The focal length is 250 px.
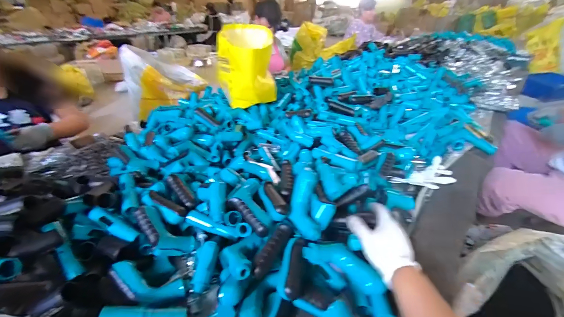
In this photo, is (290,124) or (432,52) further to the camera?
(432,52)

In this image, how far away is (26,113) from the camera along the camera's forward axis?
105.9 cm

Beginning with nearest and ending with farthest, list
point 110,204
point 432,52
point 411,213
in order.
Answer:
1. point 110,204
2. point 411,213
3. point 432,52

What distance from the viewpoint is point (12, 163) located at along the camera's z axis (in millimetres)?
897

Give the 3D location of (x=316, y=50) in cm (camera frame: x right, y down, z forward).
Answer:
(36.1, -112.4, 263.3)

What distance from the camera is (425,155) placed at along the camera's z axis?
0.85 metres

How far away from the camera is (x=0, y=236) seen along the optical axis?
1.402ft

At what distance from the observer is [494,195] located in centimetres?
106.9

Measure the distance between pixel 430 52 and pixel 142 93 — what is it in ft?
7.29

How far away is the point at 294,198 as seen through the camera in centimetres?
51.8

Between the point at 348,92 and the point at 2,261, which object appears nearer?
the point at 2,261

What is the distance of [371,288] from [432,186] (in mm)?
381

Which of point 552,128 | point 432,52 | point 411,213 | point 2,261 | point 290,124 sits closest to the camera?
point 2,261

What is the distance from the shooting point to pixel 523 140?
1.31m

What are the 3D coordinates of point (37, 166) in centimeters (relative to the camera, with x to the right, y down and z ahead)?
(-80.9, 2.7, 83.9)

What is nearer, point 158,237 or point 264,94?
point 158,237

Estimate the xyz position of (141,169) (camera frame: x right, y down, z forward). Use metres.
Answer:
(-0.364, 0.029, 0.658)

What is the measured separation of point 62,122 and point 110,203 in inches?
30.03

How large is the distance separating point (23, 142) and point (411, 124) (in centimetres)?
147.4

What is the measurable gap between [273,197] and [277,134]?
435 millimetres

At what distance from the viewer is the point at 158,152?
73.7cm

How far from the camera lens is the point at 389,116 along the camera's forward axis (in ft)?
3.45

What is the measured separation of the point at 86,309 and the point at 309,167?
469 mm
